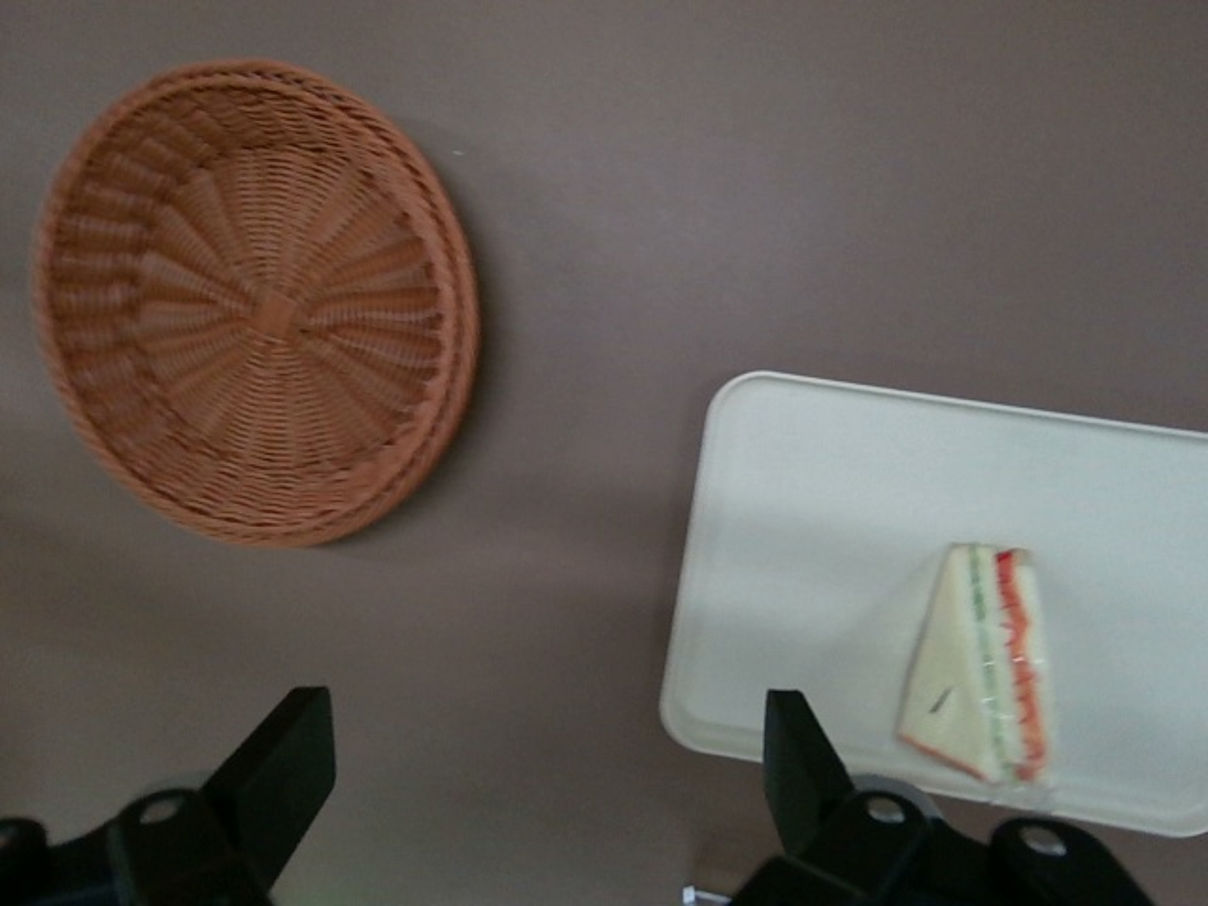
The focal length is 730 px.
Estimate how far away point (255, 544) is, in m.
0.469
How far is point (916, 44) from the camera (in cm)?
43.1
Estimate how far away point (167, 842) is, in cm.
9.6
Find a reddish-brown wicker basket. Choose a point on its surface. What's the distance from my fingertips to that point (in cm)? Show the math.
Where the fingertips would meet: pixel (554, 697), depth ≈ 16.3 cm
Reddish-brown wicker basket: pixel (257, 306), depth ≈ 49.0 cm
Forward = object depth - fingertip depth = 49.0 - 16.3 = 32.7 cm
Right of the fingertips ≈ -22.4 cm
Down from the fingertips ≈ -15.7 cm
Total distance = √(forward² + right² + down²) = √(32.7² + (-22.4)² + (-15.7)²) = 42.6 cm
